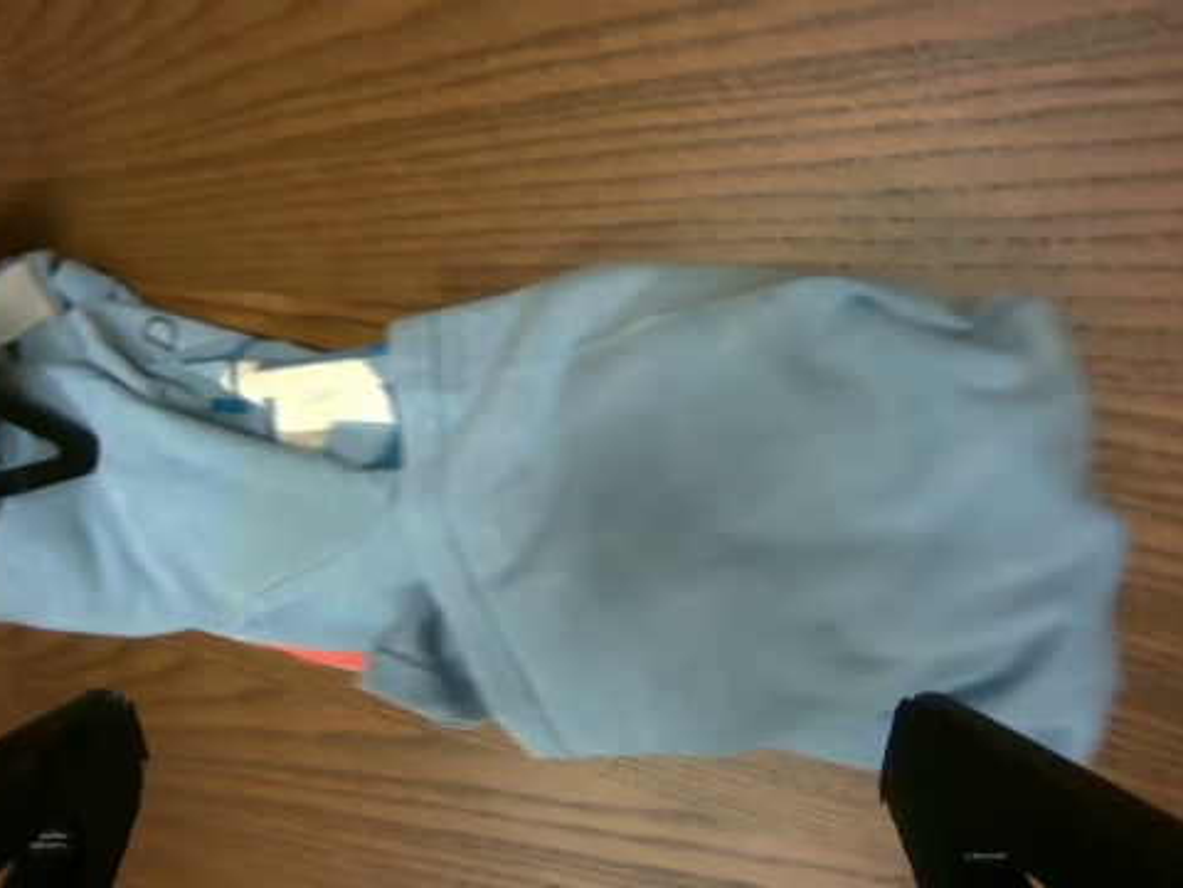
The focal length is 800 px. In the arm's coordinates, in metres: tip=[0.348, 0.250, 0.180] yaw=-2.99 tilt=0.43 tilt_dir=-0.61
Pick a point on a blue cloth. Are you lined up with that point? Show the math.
Blue cloth: at (735, 521)
Where the gripper would land: (684, 481)
Offset right in the image: about 0.016 m
Offset up in the image: about -0.012 m
Image right, in the arm's axes = (cos(yaw), sin(yaw)) = (cos(-2.99), sin(-2.99)) = (-0.989, -0.151)
Image up, in the arm's axes = (-sin(yaw), cos(yaw)) = (0.151, -0.989)
Move = offset right * image right + offset up * image up = 0.016 * (-0.989, -0.151) + (-0.012) * (0.151, -0.989) = (-0.018, 0.009) m
Target = tip + move = (0.348, 0.250) + (-0.018, 0.009) = (0.330, 0.259) m
Distance to move = sqrt((-0.018)^2 + 0.009^2) = 0.02012 m
Lined up (within 0.02 m)? 0.02012 >= 0.02, so no
